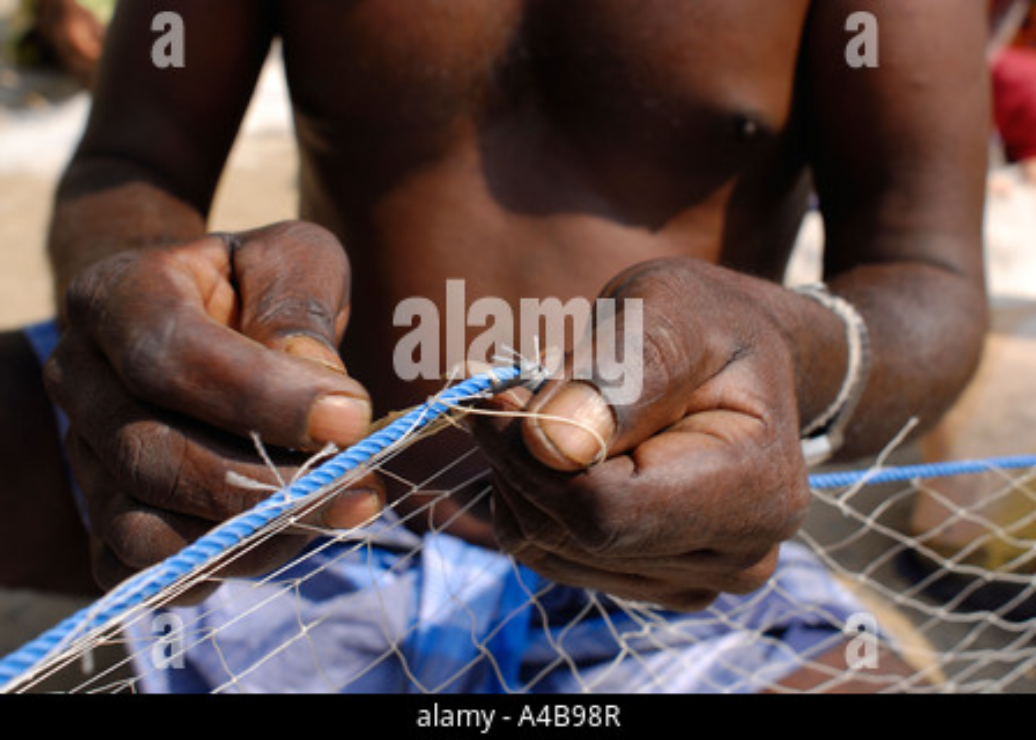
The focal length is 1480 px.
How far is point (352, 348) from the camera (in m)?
0.475
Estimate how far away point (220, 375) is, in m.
0.322
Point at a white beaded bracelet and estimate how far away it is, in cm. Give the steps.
Location: (852, 385)
Endpoints: (824, 461), (847, 301)
Apparent span = sqrt((847 - 824)^2 + (461 - 301)^2) = 162 px
Real span: about 4.6 cm
Depth = focal length * real span / apparent span = 1480 * 4.6 / 162 = 42.0 cm
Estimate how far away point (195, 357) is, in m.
0.325
